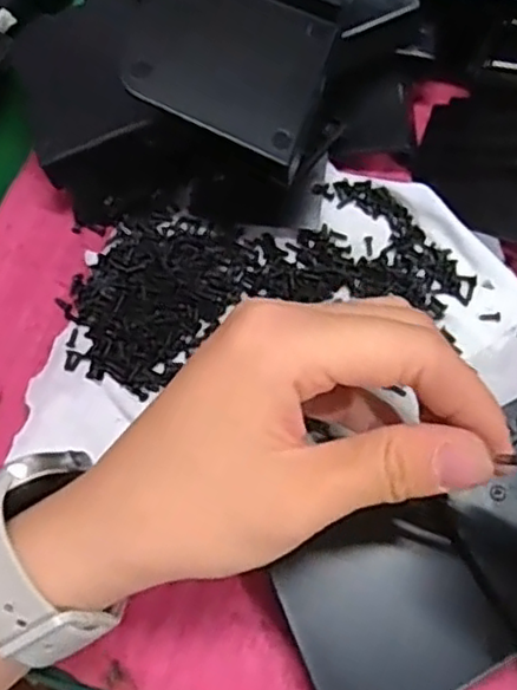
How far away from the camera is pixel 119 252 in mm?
321

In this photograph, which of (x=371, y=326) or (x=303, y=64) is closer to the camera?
(x=371, y=326)

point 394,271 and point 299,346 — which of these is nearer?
point 299,346

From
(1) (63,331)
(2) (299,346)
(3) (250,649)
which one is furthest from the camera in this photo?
(1) (63,331)

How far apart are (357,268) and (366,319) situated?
11.5 centimetres

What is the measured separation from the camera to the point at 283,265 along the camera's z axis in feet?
1.055

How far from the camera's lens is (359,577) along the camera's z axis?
28.2cm

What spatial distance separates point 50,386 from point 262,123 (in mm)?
129

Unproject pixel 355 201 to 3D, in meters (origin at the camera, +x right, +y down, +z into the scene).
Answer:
(0.042, -0.062, 0.331)

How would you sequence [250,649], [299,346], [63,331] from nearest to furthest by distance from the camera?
[299,346] < [250,649] < [63,331]

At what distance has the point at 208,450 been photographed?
0.673 feet

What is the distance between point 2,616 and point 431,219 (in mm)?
222

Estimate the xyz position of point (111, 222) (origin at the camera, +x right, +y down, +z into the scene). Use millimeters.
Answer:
(-63, -52, 332)

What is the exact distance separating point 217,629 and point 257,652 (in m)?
0.016

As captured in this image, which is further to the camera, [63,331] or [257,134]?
[63,331]

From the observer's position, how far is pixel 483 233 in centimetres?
32.0

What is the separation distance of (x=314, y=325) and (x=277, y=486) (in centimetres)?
4.4

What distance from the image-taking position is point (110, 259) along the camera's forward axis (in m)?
0.319

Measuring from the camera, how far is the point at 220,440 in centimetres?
20.4

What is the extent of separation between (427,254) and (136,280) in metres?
0.120

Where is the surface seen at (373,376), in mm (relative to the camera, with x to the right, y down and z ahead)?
(31, 8, 205)

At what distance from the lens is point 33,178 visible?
34.5cm

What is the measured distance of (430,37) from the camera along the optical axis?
328 millimetres
